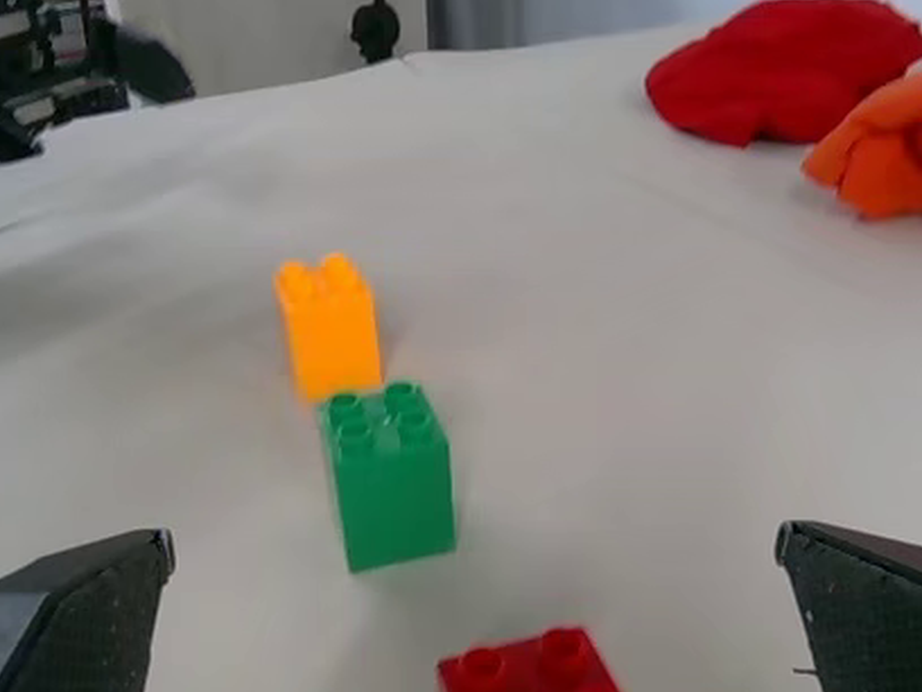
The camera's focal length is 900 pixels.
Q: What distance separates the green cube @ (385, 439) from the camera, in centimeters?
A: It's about 23.4 centimeters away.
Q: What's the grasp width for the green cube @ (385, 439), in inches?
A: Somewhere near 1.2 inches.
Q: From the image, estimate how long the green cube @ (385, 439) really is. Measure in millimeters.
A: It comes to about 47 millimeters.
